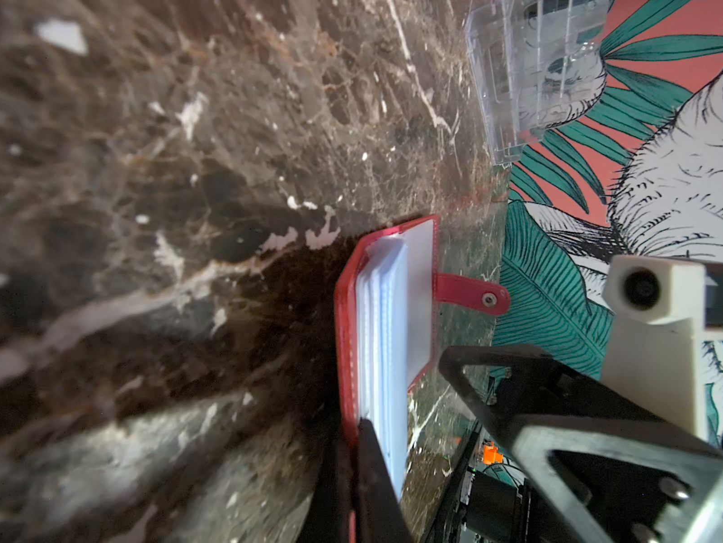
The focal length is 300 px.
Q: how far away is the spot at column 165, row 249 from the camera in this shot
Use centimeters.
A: Maybe 6.7 cm.
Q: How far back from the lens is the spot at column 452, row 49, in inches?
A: Approximately 8.6 in.
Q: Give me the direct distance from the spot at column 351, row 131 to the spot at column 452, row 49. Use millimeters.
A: About 153 mm apart.
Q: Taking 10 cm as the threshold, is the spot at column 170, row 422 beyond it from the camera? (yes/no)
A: no
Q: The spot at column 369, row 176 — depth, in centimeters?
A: I'd say 13.9 cm.
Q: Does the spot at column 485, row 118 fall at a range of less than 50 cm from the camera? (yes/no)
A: yes
